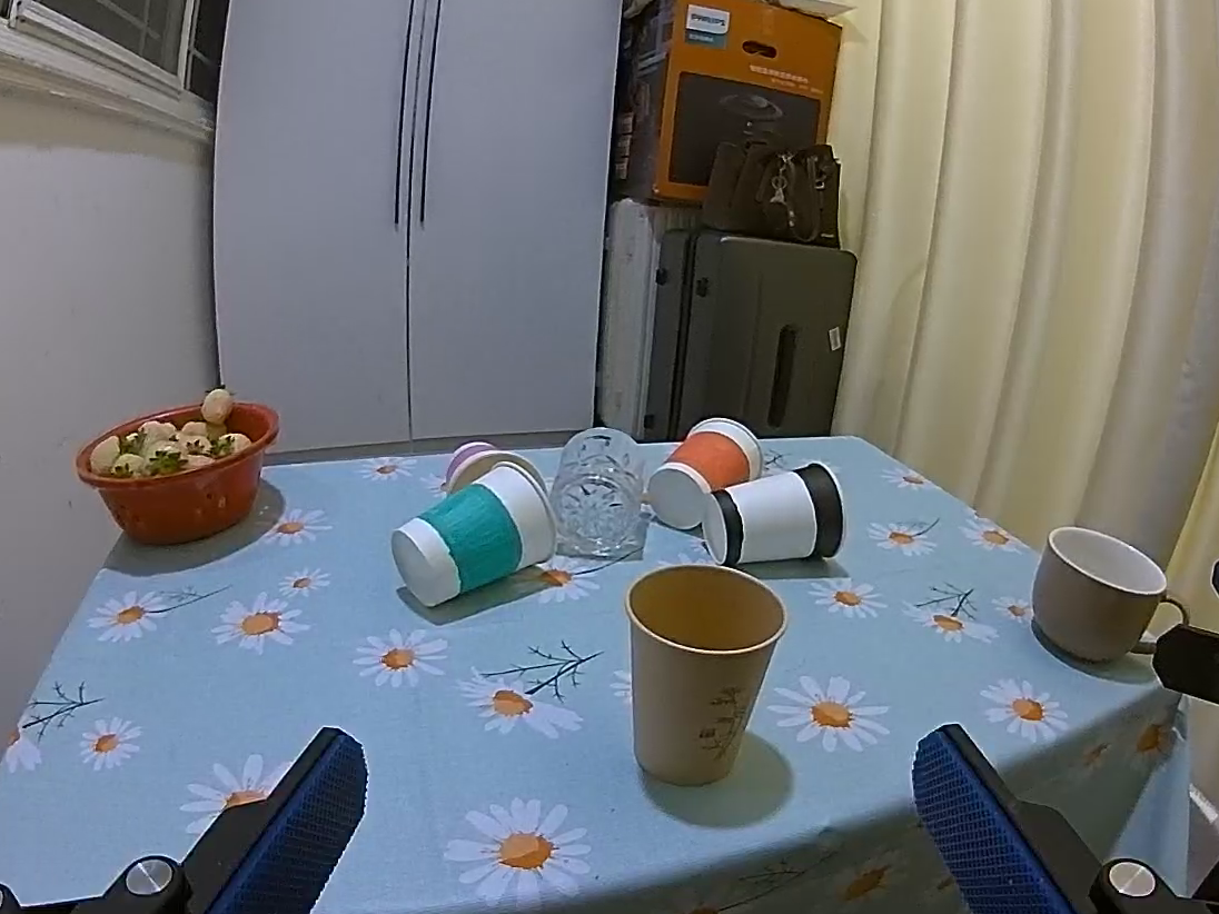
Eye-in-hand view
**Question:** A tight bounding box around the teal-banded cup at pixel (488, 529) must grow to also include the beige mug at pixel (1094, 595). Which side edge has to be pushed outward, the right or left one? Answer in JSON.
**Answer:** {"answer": "right"}

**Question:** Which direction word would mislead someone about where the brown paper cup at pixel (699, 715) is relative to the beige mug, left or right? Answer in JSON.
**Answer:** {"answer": "right"}

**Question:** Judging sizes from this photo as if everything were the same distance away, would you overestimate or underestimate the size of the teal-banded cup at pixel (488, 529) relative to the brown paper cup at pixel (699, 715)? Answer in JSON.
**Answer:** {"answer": "underestimate"}

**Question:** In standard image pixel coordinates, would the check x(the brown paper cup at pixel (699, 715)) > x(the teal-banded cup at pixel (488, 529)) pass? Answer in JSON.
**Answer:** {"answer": "yes"}

